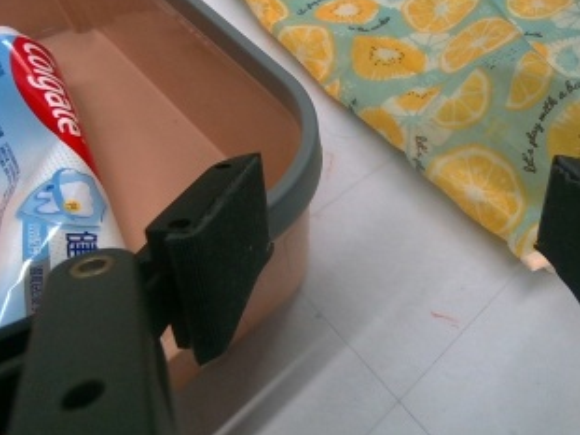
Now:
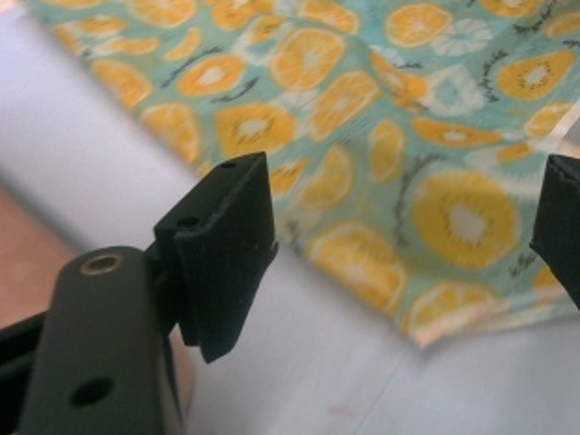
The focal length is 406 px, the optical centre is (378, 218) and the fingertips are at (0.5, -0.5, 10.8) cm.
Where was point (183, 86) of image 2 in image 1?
[320, 14]
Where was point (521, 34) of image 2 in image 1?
out of view
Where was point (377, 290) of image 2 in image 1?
[495, 211]
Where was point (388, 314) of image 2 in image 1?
[503, 235]
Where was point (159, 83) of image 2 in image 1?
[297, 10]
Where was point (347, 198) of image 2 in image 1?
[480, 121]
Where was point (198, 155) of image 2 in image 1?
[329, 73]
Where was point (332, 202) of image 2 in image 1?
[464, 123]
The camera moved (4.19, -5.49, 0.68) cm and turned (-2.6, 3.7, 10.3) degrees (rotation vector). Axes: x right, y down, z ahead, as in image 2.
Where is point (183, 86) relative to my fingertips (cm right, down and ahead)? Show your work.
Match in image 1: (320, 14)
Lens distortion: small
Without the rotation = (320, 14) rotated by (2.6, -3.7, -10.3) degrees = (253, 4)
Disparity in y = 4 - 86 = -82 px
Pixels from centre = 4 - 218 = -214 px
Depth = (focal length * move down - pixels from centre * move ahead) / disparity = (406 * (-5.49) - (-214) * 0.68) / (-82) = (-2228.94 - (-145.52)) / (-82) = -2083.42 / (-82) = 25.4 cm
Right of the camera = (x - centre x) * depth / focal length = (183 - 378) * 25.4 / 406 = -12.2 cm
Down from the camera = (y - centre y) * depth / focal length = (86 - 218) * 25.4 / 406 = -8.3 cm
From the fingertips = (right, down, depth) - fingertips = (-12.2, -8.3, 25.4) - (0.5, -0.5, 10.8) = (-12.7, -7.8, 14.6) cm
Between the fingers? no
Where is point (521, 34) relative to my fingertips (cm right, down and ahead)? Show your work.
Match in image 1: out of view, so can't triangulate
Estimated depth ≈ 28.1 cm
Right of the camera = (x - centre x) * depth / focal length = (521 - 378) * 28.1 / 406 = 9.9 cm
Down from the camera = (y - centre y) * depth / focal length = (34 - 218) * 28.1 / 406 = -12.7 cm
From the fingertips = (right, down, depth) - fingertips = (9.9, -12.7, 28.1) - (0.5, -0.5, 10.8) = (9.4, -12.2, 17.3) cm
Between the fingers? no
